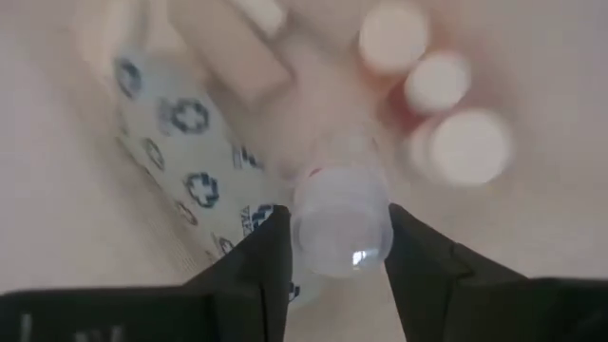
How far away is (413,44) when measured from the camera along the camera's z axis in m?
0.207

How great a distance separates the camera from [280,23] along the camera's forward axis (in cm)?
24.7

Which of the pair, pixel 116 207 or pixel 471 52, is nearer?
pixel 471 52

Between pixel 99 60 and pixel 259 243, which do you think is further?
pixel 99 60

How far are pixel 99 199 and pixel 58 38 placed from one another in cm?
16.3

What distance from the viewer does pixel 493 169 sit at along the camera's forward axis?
0.177 meters

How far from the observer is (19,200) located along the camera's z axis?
31.6 centimetres

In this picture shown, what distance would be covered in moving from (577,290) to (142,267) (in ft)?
1.121

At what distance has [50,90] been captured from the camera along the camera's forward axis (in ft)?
1.002

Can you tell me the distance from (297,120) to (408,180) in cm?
11.1

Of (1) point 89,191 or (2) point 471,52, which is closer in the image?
(2) point 471,52

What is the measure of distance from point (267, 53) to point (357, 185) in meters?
0.192

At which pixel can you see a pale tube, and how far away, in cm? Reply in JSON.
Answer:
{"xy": [340, 223], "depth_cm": 9.0}

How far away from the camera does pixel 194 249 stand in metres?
0.299

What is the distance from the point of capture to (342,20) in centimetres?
25.8

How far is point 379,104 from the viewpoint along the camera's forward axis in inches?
10.69

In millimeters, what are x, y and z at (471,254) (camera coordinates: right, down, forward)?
(37, 19, 69)

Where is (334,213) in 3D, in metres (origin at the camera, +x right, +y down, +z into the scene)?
(0.009, 0.012, 0.089)
